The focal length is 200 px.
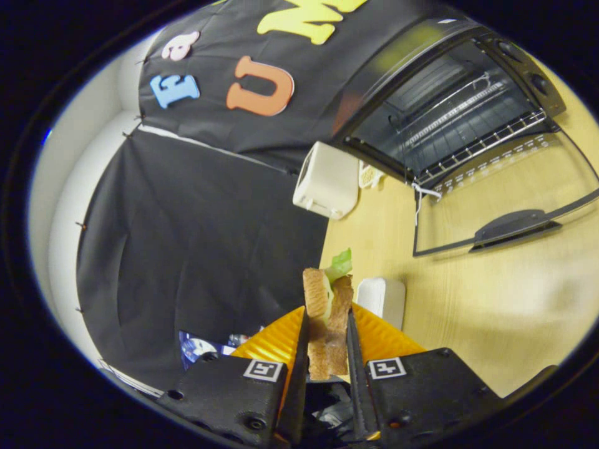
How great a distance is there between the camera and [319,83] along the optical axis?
591mm

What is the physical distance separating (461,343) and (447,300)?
2.91 inches

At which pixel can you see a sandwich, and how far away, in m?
[329,312], 0.116 m

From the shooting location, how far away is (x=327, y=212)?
56.8 cm

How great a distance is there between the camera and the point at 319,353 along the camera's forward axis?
106 millimetres

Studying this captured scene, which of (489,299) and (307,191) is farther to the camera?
(307,191)

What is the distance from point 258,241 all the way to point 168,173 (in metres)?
0.782

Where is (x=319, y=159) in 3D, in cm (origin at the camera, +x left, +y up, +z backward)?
(-4.9, 20.3, -53.3)

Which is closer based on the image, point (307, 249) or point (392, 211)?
point (392, 211)

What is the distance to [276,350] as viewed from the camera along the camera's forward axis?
81mm

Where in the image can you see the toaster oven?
(454, 106)

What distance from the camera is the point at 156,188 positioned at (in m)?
1.059

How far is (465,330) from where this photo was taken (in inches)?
5.72

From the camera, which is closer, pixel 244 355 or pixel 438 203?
pixel 244 355

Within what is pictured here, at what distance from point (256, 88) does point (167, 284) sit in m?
1.278

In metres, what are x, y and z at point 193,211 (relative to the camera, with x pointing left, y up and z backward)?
(0.632, 0.095, -1.095)

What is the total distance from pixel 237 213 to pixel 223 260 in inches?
12.26

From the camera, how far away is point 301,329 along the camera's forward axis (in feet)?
0.335

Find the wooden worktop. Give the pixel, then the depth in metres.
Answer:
(485, 299), 0.143 metres

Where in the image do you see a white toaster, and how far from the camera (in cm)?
(326, 179), 51.2 cm

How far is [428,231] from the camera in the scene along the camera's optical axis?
28.3 cm
